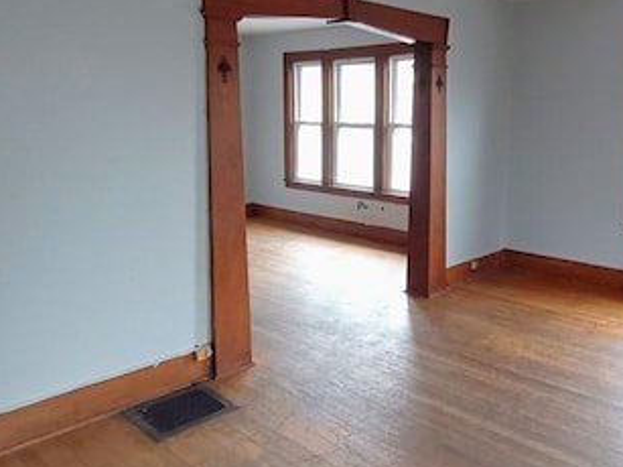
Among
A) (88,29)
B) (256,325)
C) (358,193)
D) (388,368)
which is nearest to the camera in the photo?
(88,29)

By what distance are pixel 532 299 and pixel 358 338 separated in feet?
4.84

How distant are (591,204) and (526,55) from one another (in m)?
1.41

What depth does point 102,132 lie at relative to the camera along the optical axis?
2.84 metres

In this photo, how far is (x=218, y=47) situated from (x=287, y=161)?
4700mm

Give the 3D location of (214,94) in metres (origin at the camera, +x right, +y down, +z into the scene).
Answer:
(-0.47, -0.72, 3.10)

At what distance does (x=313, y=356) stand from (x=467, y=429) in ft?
3.79

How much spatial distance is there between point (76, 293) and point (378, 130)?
4337mm

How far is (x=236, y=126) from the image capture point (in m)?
3.21

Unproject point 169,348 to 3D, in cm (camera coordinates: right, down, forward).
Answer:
(-68, 56, 323)

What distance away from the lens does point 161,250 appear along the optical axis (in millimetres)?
3124

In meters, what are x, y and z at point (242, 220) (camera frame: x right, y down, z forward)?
(-0.34, -0.08, 3.32)

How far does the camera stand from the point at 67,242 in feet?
9.30

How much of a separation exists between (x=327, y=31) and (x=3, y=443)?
536cm

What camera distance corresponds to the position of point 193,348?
3.31 meters

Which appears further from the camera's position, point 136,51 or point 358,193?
point 358,193

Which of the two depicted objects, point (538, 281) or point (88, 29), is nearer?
point (88, 29)

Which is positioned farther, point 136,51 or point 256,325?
point 256,325

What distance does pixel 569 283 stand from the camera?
472 cm

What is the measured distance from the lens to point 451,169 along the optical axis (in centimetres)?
460

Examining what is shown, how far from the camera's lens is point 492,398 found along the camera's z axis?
2.94m

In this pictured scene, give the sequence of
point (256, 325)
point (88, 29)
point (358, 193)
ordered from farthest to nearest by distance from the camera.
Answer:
point (358, 193) → point (256, 325) → point (88, 29)

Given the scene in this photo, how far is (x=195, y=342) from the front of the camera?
331 cm
